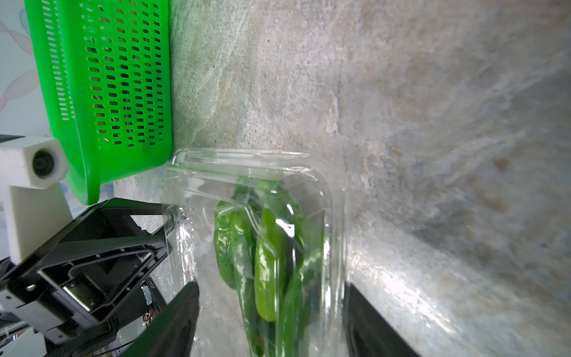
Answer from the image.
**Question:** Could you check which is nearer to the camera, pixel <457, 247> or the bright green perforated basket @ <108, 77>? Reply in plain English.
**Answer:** The nearer to the camera, of pixel <457, 247> and the bright green perforated basket @ <108, 77>, is pixel <457, 247>.

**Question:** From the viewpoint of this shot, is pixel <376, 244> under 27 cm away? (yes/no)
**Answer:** Yes.

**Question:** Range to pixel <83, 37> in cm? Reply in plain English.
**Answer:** From the viewpoint of this photo, pixel <83, 37> is 16.2 cm away.

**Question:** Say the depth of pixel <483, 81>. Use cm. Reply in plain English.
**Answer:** Along the camera's viewing axis, pixel <483, 81> is 8.7 cm out.

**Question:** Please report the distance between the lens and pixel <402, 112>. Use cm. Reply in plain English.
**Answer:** Relative to the camera, pixel <402, 112> sits at a depth of 10.7 cm.

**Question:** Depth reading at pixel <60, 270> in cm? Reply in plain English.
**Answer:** The picture puts pixel <60, 270> at a depth of 14.1 cm.

